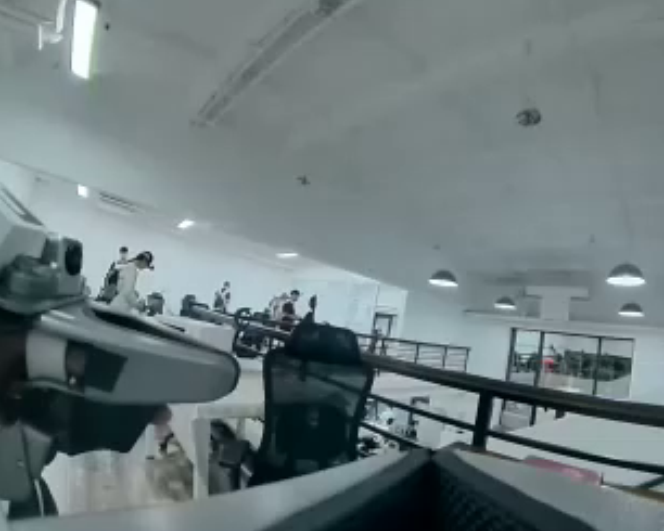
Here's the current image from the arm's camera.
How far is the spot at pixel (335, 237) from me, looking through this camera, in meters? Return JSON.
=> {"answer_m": 5.672}
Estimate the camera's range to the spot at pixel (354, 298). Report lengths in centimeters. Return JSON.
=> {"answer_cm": 583.2}
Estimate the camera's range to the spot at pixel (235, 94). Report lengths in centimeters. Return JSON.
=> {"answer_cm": 361.5}
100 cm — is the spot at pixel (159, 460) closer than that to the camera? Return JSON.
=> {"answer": false}
